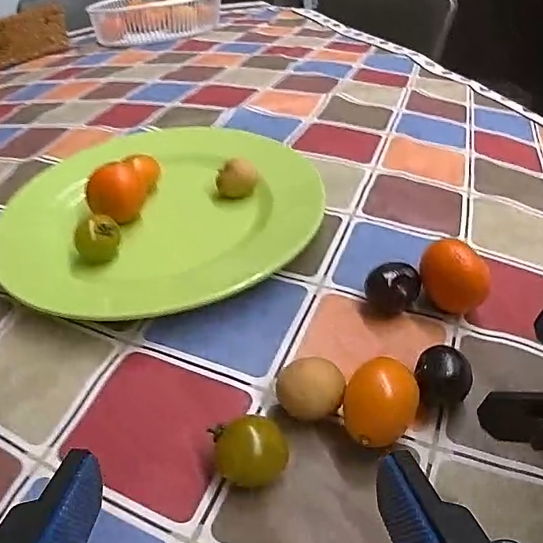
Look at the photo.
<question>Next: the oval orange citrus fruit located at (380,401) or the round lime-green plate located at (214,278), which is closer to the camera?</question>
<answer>oval orange citrus fruit</answer>
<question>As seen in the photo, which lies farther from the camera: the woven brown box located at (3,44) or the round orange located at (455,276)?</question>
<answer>woven brown box</answer>
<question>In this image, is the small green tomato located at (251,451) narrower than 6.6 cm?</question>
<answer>yes</answer>
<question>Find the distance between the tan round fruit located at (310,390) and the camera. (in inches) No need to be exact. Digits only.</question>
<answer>7</answer>
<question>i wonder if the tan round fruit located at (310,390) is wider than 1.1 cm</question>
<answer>yes</answer>
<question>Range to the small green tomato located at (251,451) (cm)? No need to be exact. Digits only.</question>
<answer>17</answer>
